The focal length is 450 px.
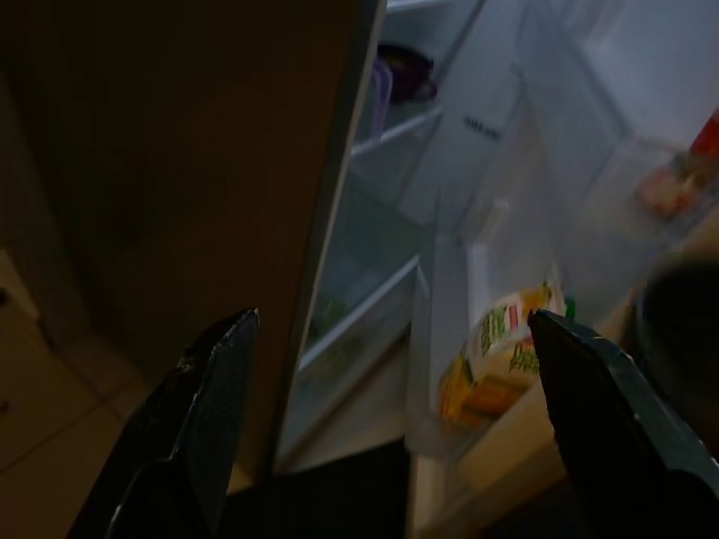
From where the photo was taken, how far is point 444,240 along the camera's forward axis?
842 mm

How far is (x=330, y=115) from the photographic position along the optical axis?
0.264 meters

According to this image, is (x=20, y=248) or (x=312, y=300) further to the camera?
(x=20, y=248)

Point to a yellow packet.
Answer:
[494,353]

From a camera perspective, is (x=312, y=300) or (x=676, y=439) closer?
(x=676, y=439)

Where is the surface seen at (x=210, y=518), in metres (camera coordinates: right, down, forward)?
(-0.026, 0.042, 0.074)

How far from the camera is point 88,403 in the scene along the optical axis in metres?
0.788

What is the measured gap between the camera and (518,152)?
2.243 feet

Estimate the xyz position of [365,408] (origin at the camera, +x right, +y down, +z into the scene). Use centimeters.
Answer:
(0.5, 25.7, 83.1)

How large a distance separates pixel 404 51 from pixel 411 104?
0.079 m

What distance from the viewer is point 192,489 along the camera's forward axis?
0.224ft

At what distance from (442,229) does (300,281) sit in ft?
1.659

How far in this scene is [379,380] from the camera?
0.872 meters

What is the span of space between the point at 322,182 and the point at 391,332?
62.0 cm

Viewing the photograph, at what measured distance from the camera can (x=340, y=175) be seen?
30.0cm

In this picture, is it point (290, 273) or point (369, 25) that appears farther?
point (290, 273)

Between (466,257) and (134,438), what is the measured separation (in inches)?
31.48

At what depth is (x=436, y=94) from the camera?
2.326 feet
